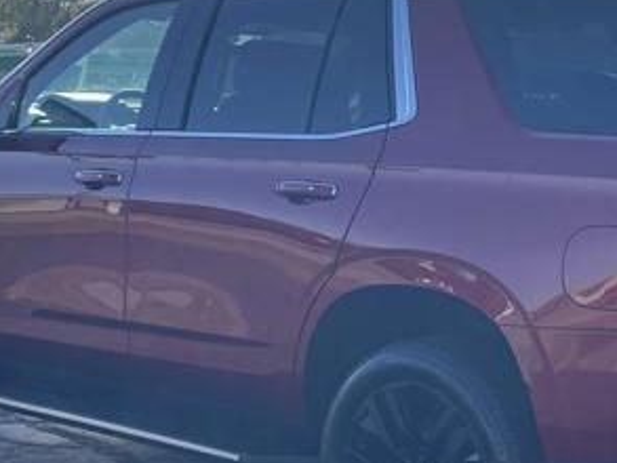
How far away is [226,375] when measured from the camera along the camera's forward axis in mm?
5064

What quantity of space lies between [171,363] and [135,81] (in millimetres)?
1176

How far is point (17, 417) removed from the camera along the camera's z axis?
295 inches

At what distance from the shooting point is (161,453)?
6754 mm

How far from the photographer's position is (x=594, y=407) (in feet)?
13.0

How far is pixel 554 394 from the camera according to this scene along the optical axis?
13.3ft

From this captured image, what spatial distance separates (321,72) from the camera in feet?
16.4

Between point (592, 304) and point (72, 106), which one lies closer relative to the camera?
point (592, 304)

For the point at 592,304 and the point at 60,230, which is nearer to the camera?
the point at 592,304

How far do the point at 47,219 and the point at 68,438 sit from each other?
168cm

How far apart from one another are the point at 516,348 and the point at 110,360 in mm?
1977

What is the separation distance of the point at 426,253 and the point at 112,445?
3051 millimetres

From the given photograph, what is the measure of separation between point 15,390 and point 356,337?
182 centimetres

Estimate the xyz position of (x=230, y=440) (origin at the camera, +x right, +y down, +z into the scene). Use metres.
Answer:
(-0.27, 0.74, 5.06)

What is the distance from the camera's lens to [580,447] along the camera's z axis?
401cm

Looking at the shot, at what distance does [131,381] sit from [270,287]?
2.98 ft

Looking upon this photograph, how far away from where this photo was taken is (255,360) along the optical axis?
4943mm

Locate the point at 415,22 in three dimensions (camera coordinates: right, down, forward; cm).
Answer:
(36, -70, 468)

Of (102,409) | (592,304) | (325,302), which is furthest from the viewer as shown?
(102,409)

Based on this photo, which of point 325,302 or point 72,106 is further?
point 72,106

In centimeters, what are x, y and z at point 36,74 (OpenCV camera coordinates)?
(-115, -67, 616)

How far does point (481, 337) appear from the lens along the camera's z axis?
14.4 feet

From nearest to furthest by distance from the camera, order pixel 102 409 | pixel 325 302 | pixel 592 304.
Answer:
pixel 592 304 → pixel 325 302 → pixel 102 409
